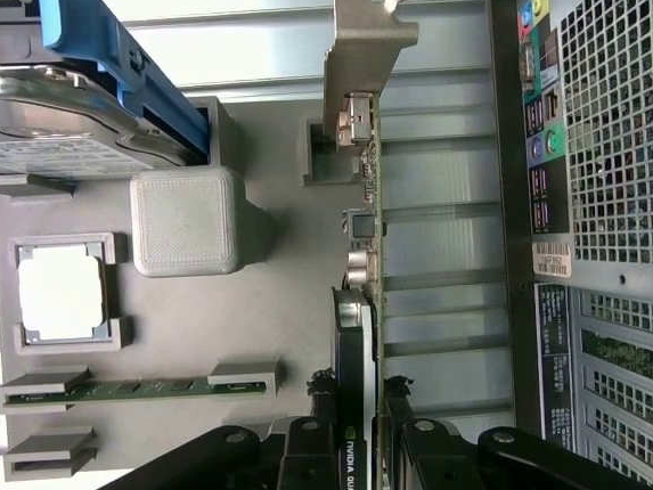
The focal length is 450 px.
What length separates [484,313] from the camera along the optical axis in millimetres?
266

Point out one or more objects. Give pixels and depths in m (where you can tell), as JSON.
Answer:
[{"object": "gpu", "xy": [358, 242]}, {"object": "grey fixture tray", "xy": [268, 323], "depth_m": 0.260}]

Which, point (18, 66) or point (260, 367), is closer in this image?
point (18, 66)

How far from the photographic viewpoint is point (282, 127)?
260mm

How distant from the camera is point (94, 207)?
25.7 cm

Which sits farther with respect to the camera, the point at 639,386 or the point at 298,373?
the point at 298,373

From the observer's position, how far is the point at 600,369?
0.226 metres

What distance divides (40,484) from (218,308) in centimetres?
15.6

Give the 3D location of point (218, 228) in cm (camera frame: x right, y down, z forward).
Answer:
(-2.8, -0.4, 11.9)

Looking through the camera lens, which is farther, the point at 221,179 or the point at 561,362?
the point at 561,362

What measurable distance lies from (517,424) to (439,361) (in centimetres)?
5.5

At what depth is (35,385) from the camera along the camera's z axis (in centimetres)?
23.3

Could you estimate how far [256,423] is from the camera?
0.260 meters

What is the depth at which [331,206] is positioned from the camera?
0.855ft

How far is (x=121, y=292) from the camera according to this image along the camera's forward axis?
10.14 inches

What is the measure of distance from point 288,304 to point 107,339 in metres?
0.102

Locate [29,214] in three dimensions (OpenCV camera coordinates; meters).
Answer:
(-0.170, -0.017, 0.257)

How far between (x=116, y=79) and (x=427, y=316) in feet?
0.672
